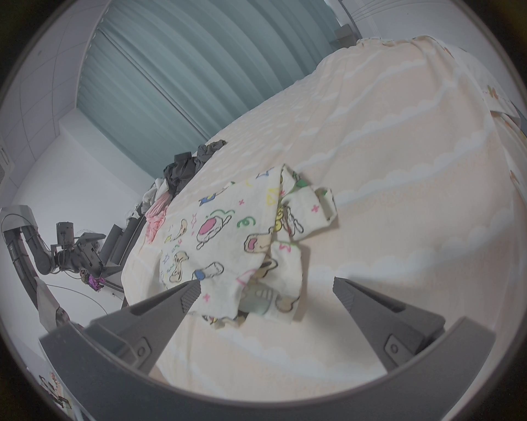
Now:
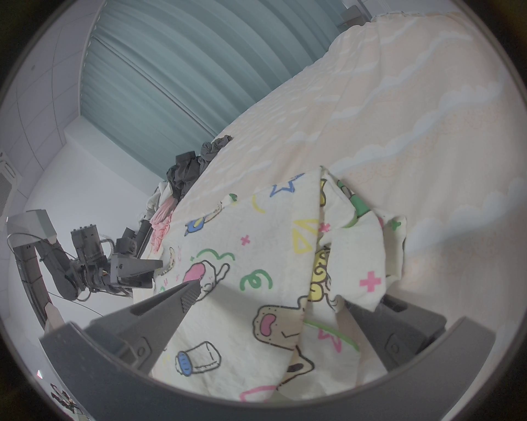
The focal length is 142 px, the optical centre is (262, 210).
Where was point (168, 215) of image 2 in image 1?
[163, 209]
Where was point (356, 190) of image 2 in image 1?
[306, 178]
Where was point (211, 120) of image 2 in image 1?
[205, 123]
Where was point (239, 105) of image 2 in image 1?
[233, 111]
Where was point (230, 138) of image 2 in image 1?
[225, 143]
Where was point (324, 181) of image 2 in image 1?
[282, 170]
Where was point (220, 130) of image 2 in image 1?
[214, 133]
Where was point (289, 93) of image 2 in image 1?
[278, 107]
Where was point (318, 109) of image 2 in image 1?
[295, 127]
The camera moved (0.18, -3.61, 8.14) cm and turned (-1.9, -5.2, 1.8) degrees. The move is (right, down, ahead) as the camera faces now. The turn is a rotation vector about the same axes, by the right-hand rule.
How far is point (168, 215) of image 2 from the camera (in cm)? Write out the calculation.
Same point in image 1: (163, 209)
Lens distortion: too large to triangulate
Depth by eye ≈ 64.3 cm
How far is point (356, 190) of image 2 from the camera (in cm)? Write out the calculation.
Same point in image 1: (306, 178)
Lens distortion: too large to triangulate
Depth by eye ≈ 9.5 cm
